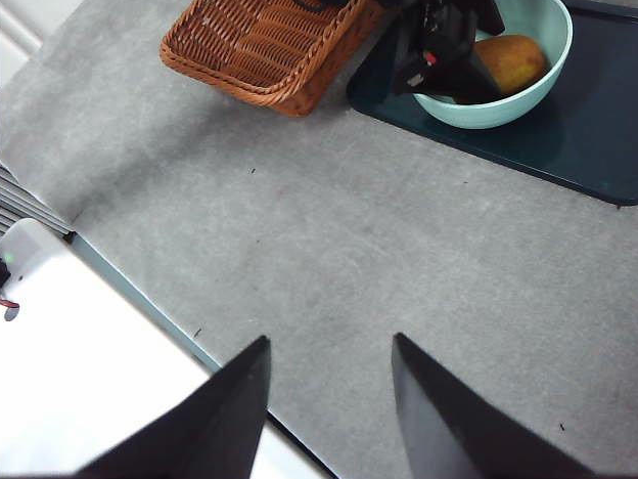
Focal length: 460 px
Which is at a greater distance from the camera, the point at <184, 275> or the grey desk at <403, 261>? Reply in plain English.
The more distant is the point at <184, 275>.
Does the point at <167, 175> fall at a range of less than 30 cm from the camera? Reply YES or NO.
NO
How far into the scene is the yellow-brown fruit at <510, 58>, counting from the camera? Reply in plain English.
It's roughly 33.1 cm from the lens.
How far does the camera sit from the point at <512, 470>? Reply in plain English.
6.6 cm.
